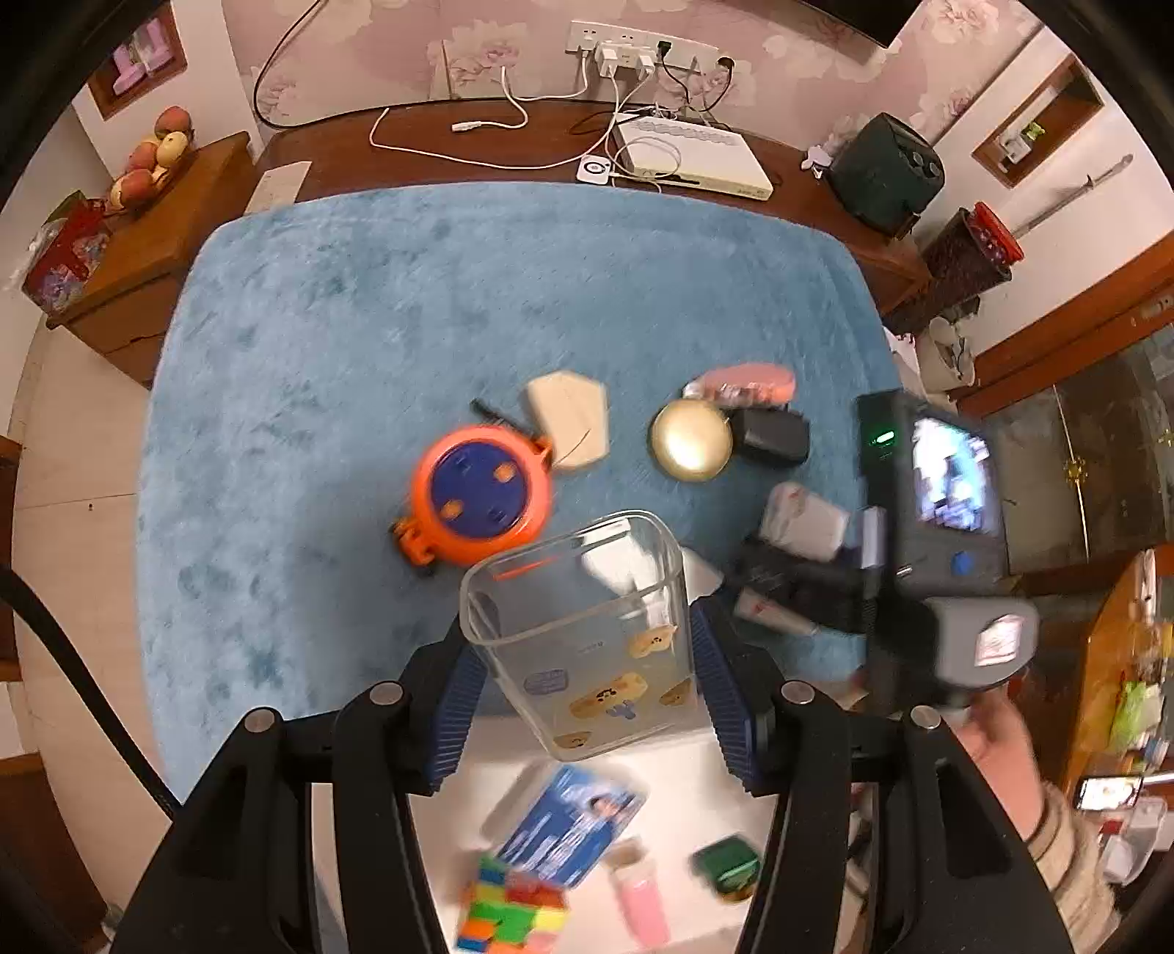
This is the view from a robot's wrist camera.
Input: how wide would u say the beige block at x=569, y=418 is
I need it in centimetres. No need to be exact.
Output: The beige block at x=569, y=418: about 4 cm.
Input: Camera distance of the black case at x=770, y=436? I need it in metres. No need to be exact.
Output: 0.28 m, roughly.
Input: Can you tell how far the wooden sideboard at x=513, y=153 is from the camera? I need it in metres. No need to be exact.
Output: I'd estimate 0.69 m.
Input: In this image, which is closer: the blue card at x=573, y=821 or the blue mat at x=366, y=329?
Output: Pretty sure it's the blue card.
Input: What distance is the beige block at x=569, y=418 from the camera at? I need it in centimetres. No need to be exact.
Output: I'd estimate 26 cm.
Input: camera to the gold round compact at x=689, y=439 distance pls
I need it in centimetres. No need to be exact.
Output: Estimated at 28 cm.
